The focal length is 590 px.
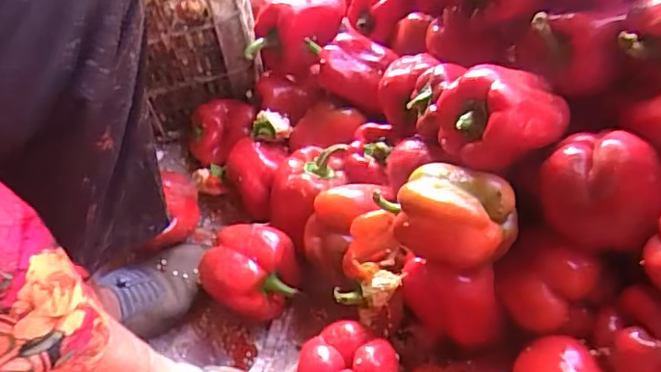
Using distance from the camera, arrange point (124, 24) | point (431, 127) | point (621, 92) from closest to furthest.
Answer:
point (124, 24) → point (621, 92) → point (431, 127)

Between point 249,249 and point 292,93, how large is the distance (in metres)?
0.233

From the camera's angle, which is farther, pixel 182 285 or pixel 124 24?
pixel 182 285

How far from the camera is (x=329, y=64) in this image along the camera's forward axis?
682 mm

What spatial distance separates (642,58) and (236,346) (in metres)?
0.486

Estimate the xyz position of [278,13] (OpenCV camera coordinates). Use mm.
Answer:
(-60, -201, 687)

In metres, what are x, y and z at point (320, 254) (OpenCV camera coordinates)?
(-0.011, 0.072, 0.612)

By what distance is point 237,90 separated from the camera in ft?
2.569

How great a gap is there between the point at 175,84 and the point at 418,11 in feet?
1.033

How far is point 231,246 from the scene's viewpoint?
2.028 feet

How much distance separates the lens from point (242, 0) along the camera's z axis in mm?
692

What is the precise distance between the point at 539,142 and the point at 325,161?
0.236 metres

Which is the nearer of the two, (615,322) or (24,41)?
(24,41)

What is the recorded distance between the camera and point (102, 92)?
0.359m

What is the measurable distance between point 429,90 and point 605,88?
155 millimetres

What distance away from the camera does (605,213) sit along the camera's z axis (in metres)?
0.471

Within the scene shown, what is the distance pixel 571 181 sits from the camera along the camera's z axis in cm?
47.5

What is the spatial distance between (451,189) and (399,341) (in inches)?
8.38

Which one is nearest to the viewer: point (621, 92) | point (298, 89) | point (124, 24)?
point (124, 24)

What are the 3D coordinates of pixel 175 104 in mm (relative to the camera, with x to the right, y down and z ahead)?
(-203, -107, 774)

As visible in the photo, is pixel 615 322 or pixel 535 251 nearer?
pixel 615 322

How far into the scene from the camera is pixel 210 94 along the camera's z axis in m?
0.782

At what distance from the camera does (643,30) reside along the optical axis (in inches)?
18.81
